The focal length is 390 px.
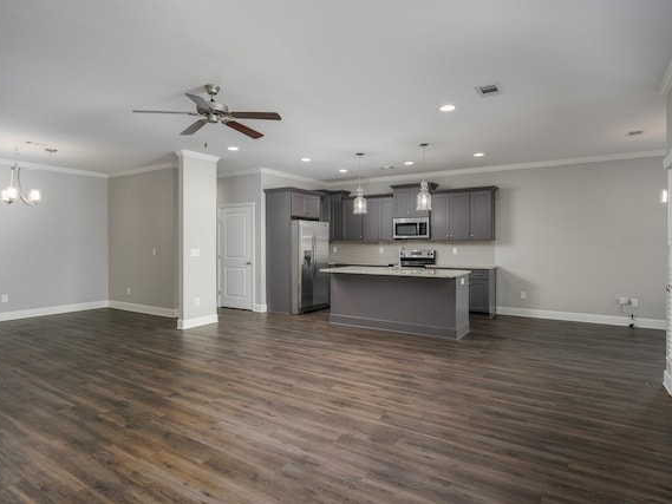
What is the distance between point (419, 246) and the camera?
808 centimetres

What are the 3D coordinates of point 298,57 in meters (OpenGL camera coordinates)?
(-0.28, 1.47, -2.97)

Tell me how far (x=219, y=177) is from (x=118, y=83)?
472 centimetres

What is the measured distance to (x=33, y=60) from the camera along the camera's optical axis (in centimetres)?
304

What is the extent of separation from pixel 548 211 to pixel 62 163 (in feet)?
28.2

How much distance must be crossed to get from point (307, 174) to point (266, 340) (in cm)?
390

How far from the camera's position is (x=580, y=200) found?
6457mm

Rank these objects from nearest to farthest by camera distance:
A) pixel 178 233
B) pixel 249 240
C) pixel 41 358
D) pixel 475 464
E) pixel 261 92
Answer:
pixel 475 464 < pixel 261 92 < pixel 41 358 < pixel 178 233 < pixel 249 240

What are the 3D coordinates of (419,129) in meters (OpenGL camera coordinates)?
(1.04, 1.52, -4.83)

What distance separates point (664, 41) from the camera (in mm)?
2734

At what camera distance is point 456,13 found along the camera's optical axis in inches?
94.5

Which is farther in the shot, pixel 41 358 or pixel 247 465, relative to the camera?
pixel 41 358

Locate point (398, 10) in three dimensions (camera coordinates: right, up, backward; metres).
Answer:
(0.38, 1.46, -2.37)

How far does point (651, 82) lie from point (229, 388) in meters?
4.63

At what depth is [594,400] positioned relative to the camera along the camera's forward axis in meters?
3.23

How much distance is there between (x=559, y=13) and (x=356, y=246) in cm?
666

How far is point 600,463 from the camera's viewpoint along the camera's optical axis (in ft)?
7.60

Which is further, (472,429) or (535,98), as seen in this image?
(535,98)

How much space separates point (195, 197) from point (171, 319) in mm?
2237

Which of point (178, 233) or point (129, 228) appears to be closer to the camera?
point (178, 233)

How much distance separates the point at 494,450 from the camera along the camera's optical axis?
2.47 m

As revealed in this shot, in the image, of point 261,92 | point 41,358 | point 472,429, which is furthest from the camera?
point 41,358

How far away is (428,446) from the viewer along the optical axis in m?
2.54
